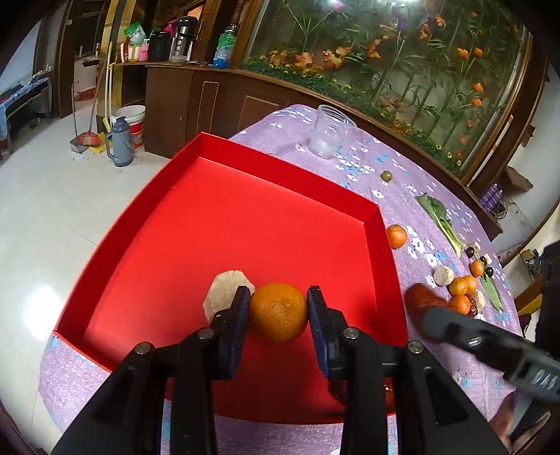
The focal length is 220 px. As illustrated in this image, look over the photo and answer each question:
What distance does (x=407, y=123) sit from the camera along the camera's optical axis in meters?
1.093

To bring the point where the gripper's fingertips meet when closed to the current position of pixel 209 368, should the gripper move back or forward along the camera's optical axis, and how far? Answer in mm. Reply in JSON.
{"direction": "back", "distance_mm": 65}

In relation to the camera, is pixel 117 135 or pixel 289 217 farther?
pixel 117 135

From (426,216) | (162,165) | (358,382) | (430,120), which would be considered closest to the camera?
(358,382)

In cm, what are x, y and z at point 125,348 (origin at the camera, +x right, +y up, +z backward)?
(-9.7, -7.1, -9.5)

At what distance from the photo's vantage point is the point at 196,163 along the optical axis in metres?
0.223

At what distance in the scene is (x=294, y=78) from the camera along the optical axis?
1.061 metres

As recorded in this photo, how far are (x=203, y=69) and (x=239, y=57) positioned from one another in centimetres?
24.8

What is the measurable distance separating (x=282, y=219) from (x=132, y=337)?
0.562ft

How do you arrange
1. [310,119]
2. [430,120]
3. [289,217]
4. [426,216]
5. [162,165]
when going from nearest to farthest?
[289,217] < [426,216] < [310,119] < [430,120] < [162,165]

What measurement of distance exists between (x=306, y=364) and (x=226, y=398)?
2.42 inches

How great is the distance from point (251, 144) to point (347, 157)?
0.733 ft

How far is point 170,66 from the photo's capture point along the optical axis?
2.960 ft

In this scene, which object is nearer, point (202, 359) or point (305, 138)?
point (202, 359)

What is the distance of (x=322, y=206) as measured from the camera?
0.256 meters

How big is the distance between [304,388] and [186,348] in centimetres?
9.7

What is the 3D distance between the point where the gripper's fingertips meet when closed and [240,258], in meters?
0.054

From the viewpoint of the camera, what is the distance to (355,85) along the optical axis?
3.401 ft

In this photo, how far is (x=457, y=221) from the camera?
473 millimetres

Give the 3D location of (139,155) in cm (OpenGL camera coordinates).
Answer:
(-111.0, 63.8, -136.4)

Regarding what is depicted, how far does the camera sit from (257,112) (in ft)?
4.053

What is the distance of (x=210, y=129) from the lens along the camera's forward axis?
53.03 inches

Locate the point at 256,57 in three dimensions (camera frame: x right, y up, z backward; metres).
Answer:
(-0.145, 1.148, -1.025)

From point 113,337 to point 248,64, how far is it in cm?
151.5

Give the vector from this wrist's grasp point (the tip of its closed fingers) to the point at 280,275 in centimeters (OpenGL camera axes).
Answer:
(0.1, 0.2, -4.5)

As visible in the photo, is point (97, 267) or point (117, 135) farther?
point (117, 135)

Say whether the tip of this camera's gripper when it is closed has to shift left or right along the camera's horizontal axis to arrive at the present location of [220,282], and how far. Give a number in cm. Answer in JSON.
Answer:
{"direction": "left", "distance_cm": 3.7}
